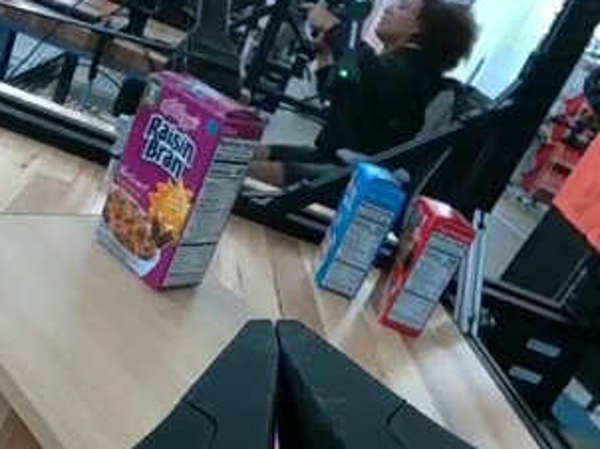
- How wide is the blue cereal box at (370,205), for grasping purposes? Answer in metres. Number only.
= 0.052
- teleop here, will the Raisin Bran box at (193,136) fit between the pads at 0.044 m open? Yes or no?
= no
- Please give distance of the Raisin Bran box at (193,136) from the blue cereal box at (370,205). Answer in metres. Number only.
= 0.291
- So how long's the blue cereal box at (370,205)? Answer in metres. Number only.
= 0.134
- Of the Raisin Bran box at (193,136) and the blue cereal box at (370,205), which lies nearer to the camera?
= Raisin Bran box
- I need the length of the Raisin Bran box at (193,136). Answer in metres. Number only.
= 0.131
